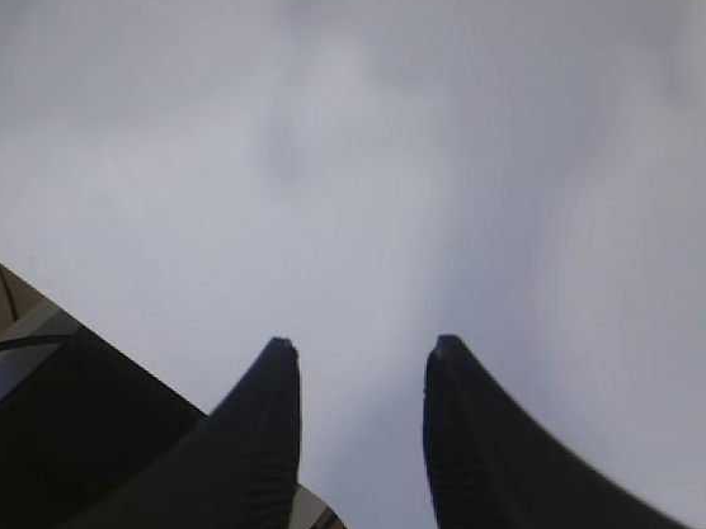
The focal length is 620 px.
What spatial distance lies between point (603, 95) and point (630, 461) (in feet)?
0.52

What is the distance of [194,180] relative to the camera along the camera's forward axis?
30.0 centimetres

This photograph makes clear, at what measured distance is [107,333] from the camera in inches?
12.83

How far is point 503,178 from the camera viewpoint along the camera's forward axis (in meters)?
0.27

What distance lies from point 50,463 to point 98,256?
1.138 feet

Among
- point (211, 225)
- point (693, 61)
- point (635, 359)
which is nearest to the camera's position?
point (693, 61)

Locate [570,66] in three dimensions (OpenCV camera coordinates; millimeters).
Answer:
(91, -83, 255)

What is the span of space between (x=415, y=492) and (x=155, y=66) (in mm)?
238

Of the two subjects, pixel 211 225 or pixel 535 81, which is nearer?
pixel 535 81

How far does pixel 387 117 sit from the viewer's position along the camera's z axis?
275mm

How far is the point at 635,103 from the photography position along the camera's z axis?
25.2cm

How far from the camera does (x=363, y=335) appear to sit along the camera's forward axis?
297mm

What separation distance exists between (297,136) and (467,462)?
0.22m

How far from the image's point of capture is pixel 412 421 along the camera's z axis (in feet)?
0.98

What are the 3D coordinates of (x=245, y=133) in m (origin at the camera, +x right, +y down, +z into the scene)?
(-0.050, -0.061, 0.290)

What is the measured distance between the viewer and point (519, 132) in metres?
0.26

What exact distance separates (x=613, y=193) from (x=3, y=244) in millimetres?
300

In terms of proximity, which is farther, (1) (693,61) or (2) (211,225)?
(2) (211,225)

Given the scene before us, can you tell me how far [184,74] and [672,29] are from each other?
0.698 ft

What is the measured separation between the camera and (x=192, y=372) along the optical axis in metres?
0.32

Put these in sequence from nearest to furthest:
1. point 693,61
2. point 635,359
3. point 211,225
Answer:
point 693,61
point 635,359
point 211,225

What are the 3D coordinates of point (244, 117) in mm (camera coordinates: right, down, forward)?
(-51, -69, 289)

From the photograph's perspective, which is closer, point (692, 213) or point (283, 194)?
point (692, 213)
